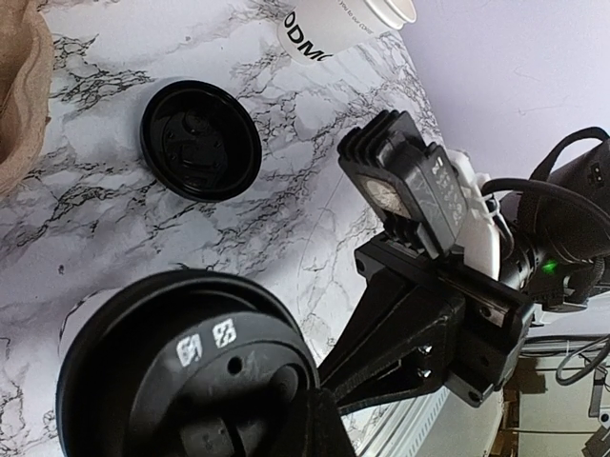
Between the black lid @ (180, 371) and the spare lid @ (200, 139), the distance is 18.8 cm.
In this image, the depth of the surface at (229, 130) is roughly 22.6 cm.
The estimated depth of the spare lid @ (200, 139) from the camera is 21.5 cm.
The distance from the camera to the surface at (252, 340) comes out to 7.8 cm.
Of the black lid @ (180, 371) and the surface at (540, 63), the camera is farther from the surface at (540, 63).
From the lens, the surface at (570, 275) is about 17.4 cm away.
